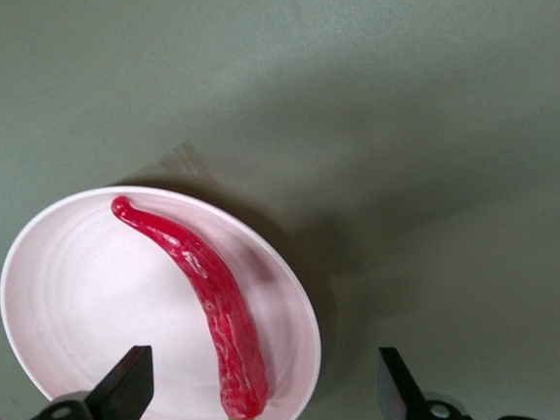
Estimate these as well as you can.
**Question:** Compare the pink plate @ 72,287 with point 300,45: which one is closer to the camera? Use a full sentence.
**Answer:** Depth-wise, of the pink plate @ 72,287 and point 300,45, the nearer is point 300,45.

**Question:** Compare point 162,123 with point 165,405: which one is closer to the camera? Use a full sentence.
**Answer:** Depth-wise, of point 162,123 and point 165,405, the nearer is point 162,123.

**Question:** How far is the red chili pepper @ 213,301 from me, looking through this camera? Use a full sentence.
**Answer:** The image puts the red chili pepper @ 213,301 at a depth of 8.3 inches.

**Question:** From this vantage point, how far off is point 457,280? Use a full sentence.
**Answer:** Along the camera's viewing axis, point 457,280 is 8.5 inches out.

